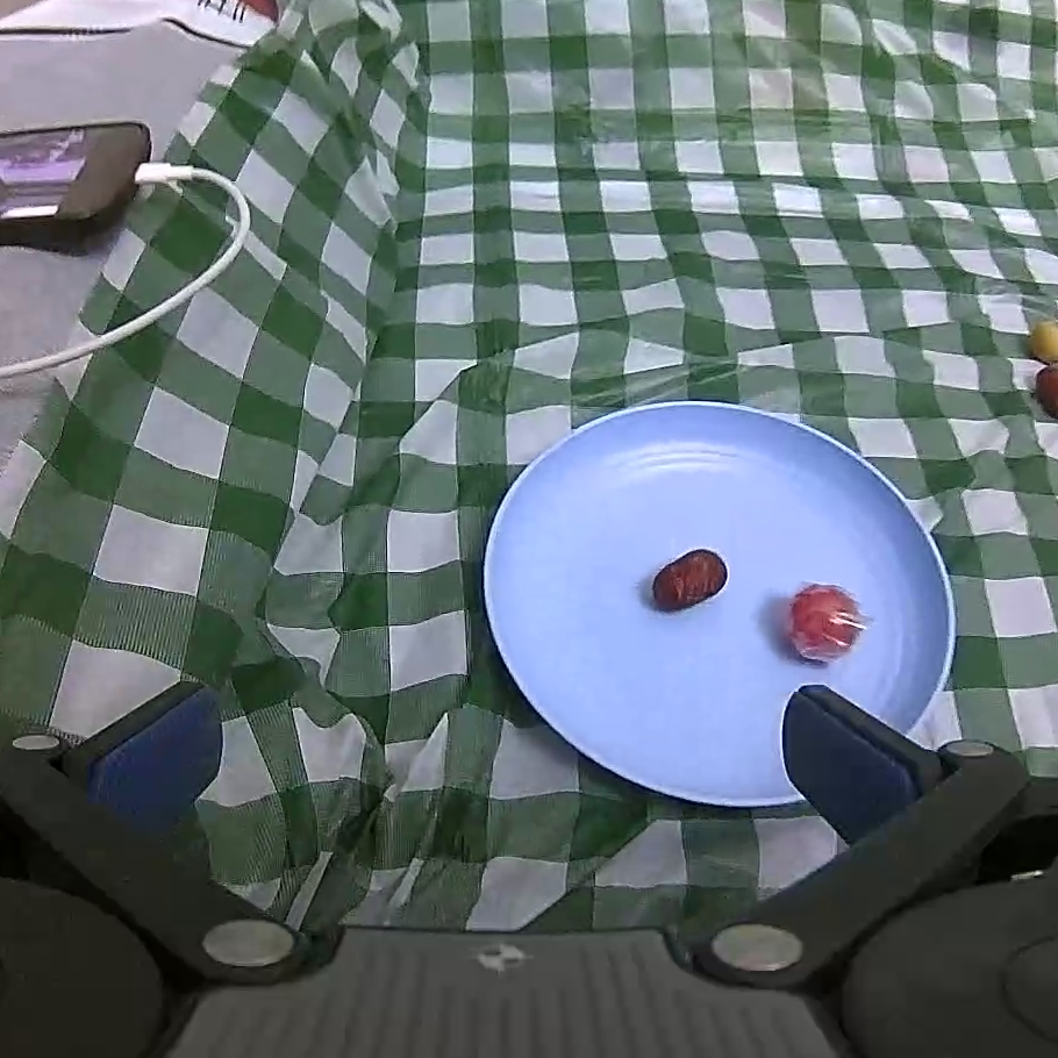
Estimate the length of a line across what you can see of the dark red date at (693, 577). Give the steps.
Real span ≈ 3.3 cm
Edge pixels: (652, 598), (724, 562)
Span in the image = √((724 − 652)² + (598 − 562)²) = 80 px
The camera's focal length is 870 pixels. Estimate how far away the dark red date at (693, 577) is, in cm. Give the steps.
Depth = focal length × real span ÷ span in the image = 870 × 3.3 ÷ 80 = 35.9 cm
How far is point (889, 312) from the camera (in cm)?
49.5
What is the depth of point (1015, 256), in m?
0.530
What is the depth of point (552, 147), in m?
0.611
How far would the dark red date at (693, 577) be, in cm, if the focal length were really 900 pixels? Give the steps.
Depth = focal length × real span ÷ span in the image = 900 × 3.3 ÷ 80 = 37.1 cm
